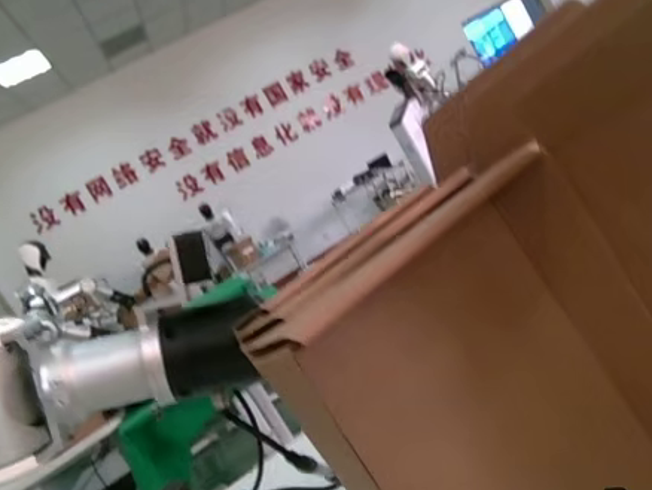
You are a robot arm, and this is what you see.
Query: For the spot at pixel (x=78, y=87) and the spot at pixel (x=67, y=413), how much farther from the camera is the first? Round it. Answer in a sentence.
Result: How much farther the spot at pixel (x=78, y=87) is than the spot at pixel (x=67, y=413) from the camera: 6.6 m.
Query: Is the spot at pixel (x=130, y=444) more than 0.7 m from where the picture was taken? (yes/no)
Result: Yes.
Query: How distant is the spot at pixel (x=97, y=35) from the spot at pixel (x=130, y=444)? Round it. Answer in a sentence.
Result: The spot at pixel (x=130, y=444) and the spot at pixel (x=97, y=35) are 5.7 m apart.
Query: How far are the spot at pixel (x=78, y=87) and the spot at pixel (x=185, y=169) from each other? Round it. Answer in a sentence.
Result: The segment joining the spot at pixel (x=78, y=87) and the spot at pixel (x=185, y=169) has a length of 1.6 m.
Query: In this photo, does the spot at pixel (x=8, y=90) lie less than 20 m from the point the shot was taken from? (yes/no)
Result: Yes.
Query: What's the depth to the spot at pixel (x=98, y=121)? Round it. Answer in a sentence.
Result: The depth of the spot at pixel (x=98, y=121) is 6.9 m.
